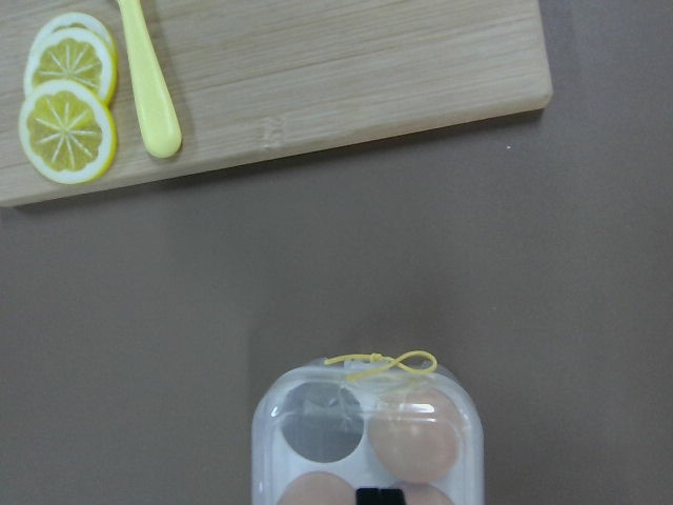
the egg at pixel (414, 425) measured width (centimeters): 4.0
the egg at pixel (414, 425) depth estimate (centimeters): 21.2
